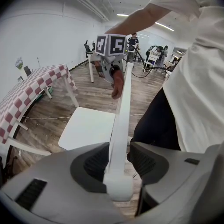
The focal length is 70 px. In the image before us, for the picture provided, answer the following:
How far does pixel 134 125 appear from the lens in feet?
3.03

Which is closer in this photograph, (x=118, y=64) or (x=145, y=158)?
(x=145, y=158)

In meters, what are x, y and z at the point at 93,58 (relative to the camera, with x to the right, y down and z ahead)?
(-0.067, -0.180, 0.182)

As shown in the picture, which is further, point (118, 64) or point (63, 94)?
point (63, 94)

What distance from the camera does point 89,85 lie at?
1.46 m

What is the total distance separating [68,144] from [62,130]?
518 millimetres

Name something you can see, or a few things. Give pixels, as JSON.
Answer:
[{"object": "red checkered cloth", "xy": [30, 87]}]

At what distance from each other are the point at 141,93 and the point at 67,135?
1.53m

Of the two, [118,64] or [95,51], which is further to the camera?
[118,64]

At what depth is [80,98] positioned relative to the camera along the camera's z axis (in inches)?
47.17

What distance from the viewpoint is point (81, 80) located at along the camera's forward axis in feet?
5.16

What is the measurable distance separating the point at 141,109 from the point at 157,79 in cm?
186.4

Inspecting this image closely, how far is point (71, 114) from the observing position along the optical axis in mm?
913

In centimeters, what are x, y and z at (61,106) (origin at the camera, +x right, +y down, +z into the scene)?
(-86.8, -8.0, 97.9)

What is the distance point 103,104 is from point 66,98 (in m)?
0.70

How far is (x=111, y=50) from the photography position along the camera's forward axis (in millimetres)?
138

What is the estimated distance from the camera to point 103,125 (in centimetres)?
51.7

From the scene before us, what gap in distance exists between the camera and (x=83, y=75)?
5.756 feet
